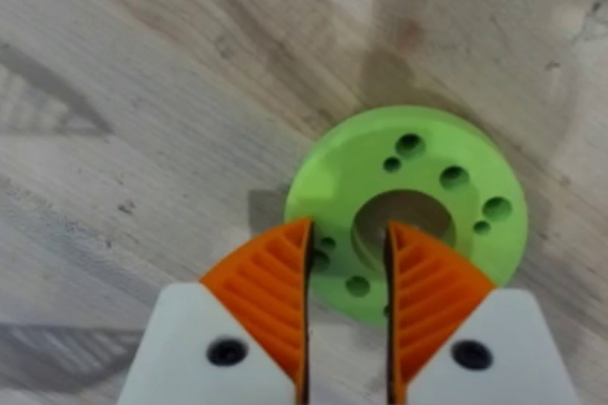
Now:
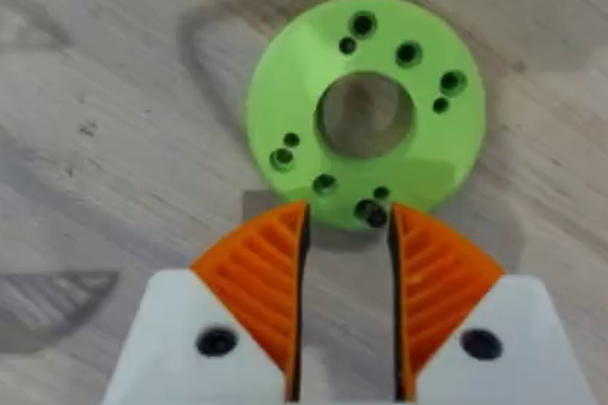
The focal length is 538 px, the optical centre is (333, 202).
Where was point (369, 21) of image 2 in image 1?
[416, 140]
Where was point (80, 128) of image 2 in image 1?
[118, 206]
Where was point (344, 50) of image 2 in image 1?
[388, 168]
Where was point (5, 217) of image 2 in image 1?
[47, 279]
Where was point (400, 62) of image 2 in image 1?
[444, 183]
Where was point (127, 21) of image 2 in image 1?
[166, 111]
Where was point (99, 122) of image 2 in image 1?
[137, 203]
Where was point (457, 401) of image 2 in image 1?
on the gripper
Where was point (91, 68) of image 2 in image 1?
[131, 153]
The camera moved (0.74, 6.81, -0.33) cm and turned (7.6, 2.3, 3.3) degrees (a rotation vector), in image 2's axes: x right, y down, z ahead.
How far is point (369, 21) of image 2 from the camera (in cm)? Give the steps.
In image 1: (416, 140)
Lens distortion: small
Without the rotation = (416, 140) rotated by (-7.6, -2.3, -3.3) degrees = (392, 208)
Disparity in y = 208 - 21 = 187 px
Pixels from centre = 208 - 202 = 6 px
Depth = (focal length * move down - pixels from centre * move ahead) / disparity = (538 * 6.81 - 6 * (-0.33)) / 187 = (3663.78 - (-1.98)) / 187 = 3665.76 / 187 = 19.6 cm
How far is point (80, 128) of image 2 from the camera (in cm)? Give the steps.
In image 1: (118, 206)
Lens distortion: small
Without the rotation = (118, 206) rotated by (-7.6, -2.3, -3.3) degrees = (93, 292)
Disparity in y = 292 - 128 = 164 px
Pixels from centre = 292 - 202 = 90 px
Depth = (focal length * move down - pixels from centre * move ahead) / disparity = (538 * 6.81 - 90 * (-0.33)) / 164 = (3663.78 - (-29.7)) / 164 = 3693.48 / 164 = 22.5 cm
